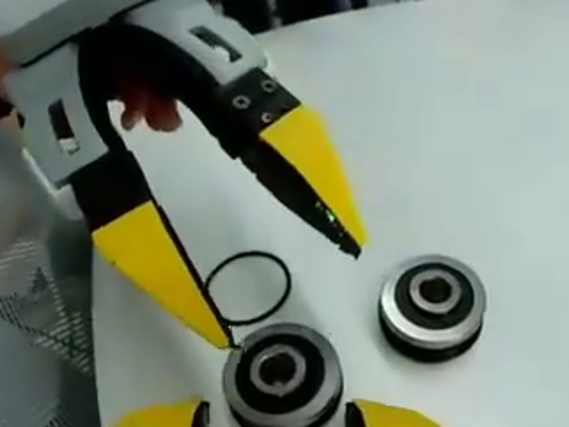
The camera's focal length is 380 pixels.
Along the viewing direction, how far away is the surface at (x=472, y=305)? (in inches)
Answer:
4.8 in
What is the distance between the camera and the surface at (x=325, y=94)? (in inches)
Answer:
12.7 in
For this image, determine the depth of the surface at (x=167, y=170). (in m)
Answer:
0.274 m
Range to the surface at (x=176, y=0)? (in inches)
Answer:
5.1 in
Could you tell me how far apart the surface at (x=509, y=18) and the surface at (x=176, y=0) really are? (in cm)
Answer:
57.5 cm
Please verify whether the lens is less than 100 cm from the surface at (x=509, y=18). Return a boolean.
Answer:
True
